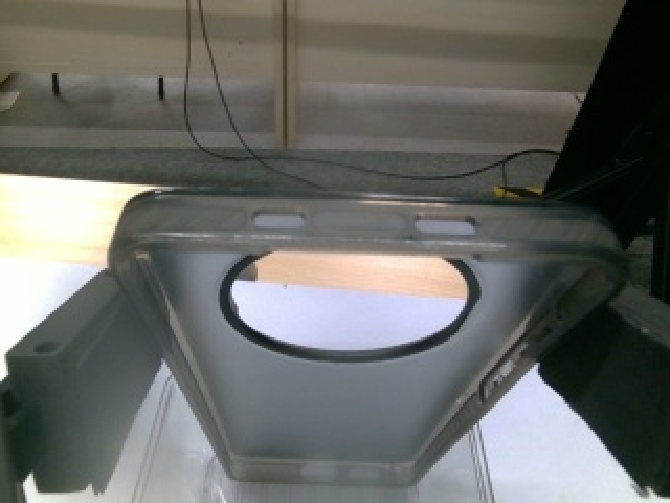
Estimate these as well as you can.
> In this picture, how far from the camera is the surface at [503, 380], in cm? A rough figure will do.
9 cm.
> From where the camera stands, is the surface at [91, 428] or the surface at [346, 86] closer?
The surface at [91, 428].
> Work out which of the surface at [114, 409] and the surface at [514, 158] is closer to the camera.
The surface at [114, 409].
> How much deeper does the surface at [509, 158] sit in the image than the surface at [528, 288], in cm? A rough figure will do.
151 cm.
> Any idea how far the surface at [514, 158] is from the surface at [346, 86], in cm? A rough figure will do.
70 cm.
